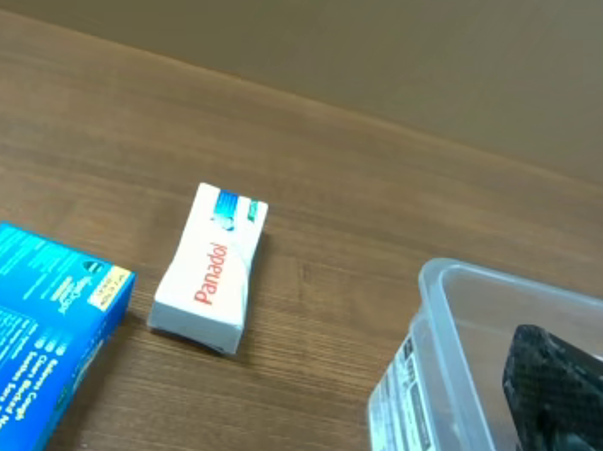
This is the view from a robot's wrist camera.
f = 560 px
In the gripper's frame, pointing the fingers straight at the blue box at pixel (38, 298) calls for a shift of 9.5 cm left and 10.2 cm down.
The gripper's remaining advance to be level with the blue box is 13.3 cm.
